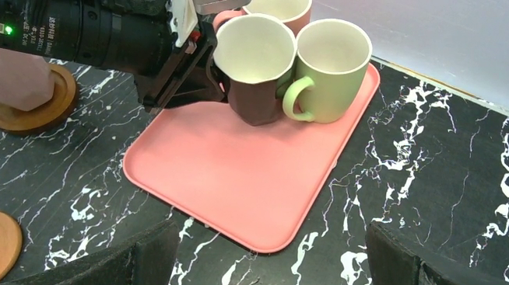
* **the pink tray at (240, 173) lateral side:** left
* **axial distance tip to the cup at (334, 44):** 29.2 cm
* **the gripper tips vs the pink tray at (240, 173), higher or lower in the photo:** lower
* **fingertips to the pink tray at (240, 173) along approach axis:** 18.8 cm
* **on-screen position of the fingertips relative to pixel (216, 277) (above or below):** above
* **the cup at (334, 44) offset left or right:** right by 6.5 cm
